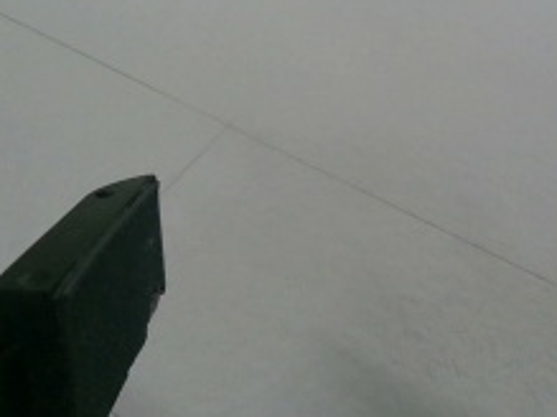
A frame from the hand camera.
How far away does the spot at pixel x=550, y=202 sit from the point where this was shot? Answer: 17.5 cm
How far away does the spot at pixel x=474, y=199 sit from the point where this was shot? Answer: 17.6 cm
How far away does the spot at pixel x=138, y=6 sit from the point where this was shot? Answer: 23.4 cm
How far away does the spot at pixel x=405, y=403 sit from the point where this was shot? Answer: 14.0 cm
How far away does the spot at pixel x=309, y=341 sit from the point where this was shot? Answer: 15.0 cm
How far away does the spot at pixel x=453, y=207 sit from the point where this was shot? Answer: 17.4 cm
